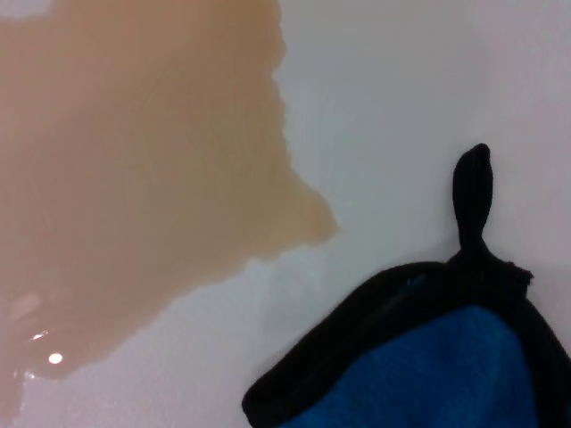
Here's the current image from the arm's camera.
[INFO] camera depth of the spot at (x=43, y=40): 0.180 m
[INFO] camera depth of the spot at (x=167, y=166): 0.175 m
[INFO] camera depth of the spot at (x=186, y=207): 0.172 m
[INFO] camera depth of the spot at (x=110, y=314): 0.165 m
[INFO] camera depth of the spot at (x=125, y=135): 0.176 m
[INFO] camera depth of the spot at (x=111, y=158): 0.174 m
